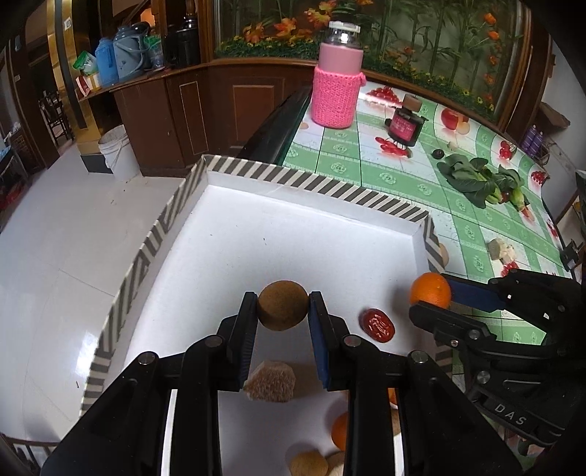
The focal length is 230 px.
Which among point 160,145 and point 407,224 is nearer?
point 407,224

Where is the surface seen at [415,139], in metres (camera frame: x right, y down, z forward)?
(0.242, -0.182, 0.328)

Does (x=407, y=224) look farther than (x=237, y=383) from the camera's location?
Yes

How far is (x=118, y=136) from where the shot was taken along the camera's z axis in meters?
1.214

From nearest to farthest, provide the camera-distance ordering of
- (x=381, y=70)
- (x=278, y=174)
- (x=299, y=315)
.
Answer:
(x=299, y=315) → (x=278, y=174) → (x=381, y=70)

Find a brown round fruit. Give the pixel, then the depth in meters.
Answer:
[282, 306], 0.108 meters

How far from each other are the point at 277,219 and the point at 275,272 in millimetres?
52

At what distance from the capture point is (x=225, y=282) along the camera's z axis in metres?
0.162

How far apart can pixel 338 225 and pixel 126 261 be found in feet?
3.926

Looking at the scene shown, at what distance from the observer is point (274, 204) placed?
0.689 feet

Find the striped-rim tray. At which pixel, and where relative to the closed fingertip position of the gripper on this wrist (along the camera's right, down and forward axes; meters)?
(315,186), offset (0.030, -0.083, 0.065)

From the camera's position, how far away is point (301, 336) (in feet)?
0.479

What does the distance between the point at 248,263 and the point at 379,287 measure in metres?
0.110

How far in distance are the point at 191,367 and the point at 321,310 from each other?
6.3cm

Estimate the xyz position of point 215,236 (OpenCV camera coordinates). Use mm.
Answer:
(-56, -3, 183)

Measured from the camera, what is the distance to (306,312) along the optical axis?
0.114m

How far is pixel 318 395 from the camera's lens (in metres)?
0.122

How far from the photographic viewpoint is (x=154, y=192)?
1.304m

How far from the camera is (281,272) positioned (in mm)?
172
